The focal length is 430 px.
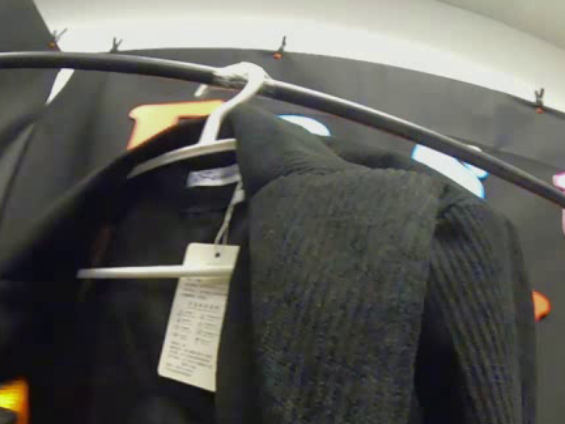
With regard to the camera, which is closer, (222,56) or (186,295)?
(186,295)

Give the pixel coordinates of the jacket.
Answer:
(321,365)

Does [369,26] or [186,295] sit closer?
[186,295]

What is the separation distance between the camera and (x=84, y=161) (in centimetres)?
107.6

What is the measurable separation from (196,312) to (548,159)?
1100 mm

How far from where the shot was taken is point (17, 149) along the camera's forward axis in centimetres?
104.4

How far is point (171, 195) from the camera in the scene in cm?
29.4

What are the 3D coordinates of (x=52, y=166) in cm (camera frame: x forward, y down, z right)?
(105.7, -18.7, -64.3)

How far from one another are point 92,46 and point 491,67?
1595mm

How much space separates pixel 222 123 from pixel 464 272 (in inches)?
9.06

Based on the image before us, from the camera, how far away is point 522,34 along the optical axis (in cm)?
171.1

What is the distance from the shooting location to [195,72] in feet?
1.111

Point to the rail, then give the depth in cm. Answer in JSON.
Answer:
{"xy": [424, 135], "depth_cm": 36.5}

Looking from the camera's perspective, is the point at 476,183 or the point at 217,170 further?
the point at 476,183

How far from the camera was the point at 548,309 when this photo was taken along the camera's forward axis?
0.822m

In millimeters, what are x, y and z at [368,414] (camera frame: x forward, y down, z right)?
(79, 49, 18)

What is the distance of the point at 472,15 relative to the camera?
68.15 inches

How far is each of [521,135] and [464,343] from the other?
3.714 feet

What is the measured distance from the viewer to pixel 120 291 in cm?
27.2
